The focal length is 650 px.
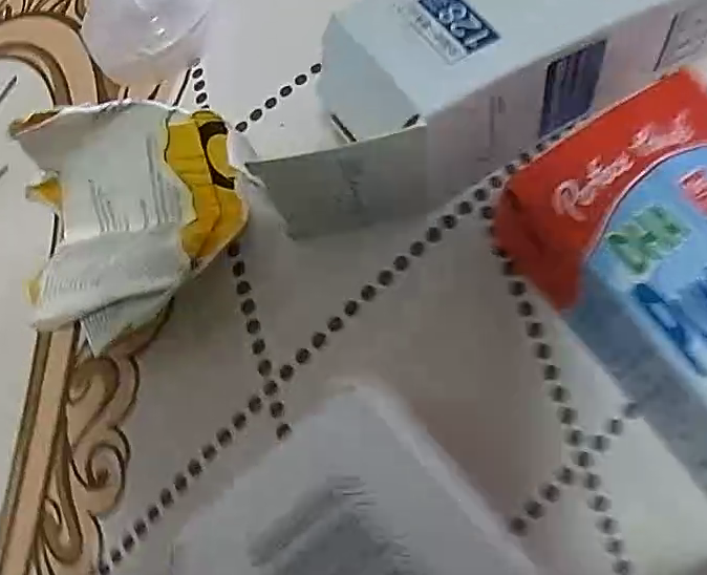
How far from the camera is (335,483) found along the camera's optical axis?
97 mm

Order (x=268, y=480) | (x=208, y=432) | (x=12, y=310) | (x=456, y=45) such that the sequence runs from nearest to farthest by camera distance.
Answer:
(x=268, y=480) < (x=456, y=45) < (x=208, y=432) < (x=12, y=310)

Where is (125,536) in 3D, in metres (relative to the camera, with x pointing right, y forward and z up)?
(-0.058, 0.142, -0.056)

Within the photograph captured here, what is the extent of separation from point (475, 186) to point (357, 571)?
0.315 feet

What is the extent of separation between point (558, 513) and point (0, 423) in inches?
5.83

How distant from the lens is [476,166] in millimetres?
147

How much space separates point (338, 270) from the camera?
15.3cm

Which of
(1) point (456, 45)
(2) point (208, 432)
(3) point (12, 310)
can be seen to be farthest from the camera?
(3) point (12, 310)

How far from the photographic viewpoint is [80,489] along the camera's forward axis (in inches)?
5.85

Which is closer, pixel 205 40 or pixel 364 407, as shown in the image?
pixel 364 407

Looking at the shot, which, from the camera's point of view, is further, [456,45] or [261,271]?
[261,271]

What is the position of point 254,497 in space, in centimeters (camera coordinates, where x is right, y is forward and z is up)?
(-1.6, 9.8, -3.2)

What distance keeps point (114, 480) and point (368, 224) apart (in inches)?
3.40

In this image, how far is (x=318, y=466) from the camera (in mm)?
98

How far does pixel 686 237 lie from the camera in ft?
0.344

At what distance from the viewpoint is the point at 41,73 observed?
0.649 feet

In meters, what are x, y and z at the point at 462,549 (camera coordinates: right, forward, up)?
(0.016, 0.090, -0.039)

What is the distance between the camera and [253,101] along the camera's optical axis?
0.174m

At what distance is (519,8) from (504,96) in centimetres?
2.1

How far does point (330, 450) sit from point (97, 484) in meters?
0.082

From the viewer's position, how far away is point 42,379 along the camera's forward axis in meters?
0.160

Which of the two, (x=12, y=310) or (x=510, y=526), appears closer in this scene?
(x=510, y=526)

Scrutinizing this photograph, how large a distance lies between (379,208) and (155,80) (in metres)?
0.089
